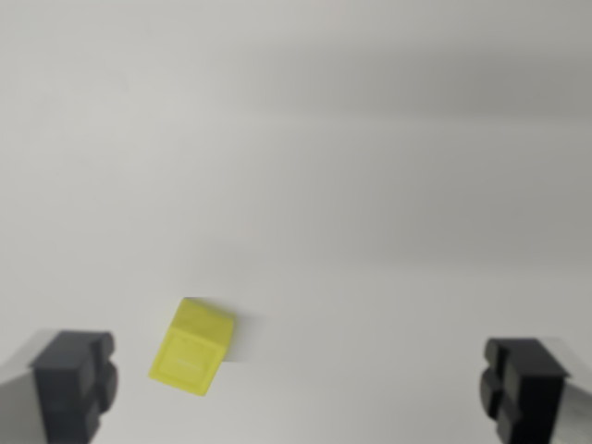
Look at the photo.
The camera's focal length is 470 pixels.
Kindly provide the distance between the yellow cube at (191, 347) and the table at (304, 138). I get 20.8 cm.
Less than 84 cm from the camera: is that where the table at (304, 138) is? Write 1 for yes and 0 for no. 1
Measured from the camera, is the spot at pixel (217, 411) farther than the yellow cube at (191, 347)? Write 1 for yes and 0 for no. 1
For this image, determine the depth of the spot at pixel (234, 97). Somewhere near 39.9 cm.
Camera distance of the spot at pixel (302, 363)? 47.9 cm, roughly.
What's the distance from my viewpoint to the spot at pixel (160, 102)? Roughly 39.9 cm.
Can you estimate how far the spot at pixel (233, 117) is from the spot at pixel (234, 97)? Straight line: 1.7 cm.
